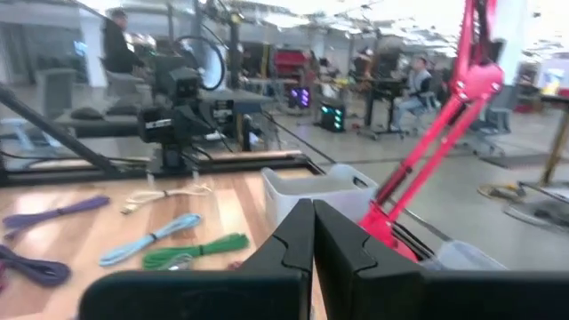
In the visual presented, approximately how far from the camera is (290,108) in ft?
16.326

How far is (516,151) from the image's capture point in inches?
180.28

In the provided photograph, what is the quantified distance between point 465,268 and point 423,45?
5.192m

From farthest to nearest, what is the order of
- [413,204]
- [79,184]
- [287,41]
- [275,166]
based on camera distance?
1. [287,41]
2. [413,204]
3. [275,166]
4. [79,184]

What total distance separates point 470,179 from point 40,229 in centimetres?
403.9

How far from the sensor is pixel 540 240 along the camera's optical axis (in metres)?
2.333

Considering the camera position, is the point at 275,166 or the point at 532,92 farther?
the point at 532,92

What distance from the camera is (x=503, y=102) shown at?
486.5cm

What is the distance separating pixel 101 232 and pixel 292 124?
4.671 m

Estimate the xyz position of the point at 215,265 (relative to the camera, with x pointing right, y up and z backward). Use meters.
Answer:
(-0.101, -0.151, -0.425)

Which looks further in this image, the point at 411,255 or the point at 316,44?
the point at 316,44

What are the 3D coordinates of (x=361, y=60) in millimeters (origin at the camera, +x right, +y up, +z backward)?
(1257, 1671, -4760)

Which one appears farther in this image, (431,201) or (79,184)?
(431,201)

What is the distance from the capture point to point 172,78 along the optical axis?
0.533 m

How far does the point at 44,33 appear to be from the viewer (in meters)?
3.912

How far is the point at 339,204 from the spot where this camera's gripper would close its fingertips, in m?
0.398

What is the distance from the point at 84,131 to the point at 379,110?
4733 mm

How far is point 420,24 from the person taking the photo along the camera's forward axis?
4.564m

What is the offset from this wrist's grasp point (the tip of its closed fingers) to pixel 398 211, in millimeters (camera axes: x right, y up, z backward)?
(147, -49, -293)

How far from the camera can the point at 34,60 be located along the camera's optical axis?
158.11 inches

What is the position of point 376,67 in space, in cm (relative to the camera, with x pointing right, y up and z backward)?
(151.9, 157.0, -480.4)

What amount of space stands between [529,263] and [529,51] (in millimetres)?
3896

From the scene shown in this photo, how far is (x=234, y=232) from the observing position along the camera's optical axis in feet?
1.677

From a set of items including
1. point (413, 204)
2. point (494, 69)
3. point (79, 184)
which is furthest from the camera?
point (413, 204)

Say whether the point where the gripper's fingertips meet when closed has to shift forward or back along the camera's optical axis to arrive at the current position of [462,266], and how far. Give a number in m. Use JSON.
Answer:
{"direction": "forward", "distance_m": 0.242}

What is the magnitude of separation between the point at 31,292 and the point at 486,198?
361.6 cm

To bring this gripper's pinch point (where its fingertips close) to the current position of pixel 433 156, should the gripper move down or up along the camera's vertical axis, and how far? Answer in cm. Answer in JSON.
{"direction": "up", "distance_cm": 2.6}
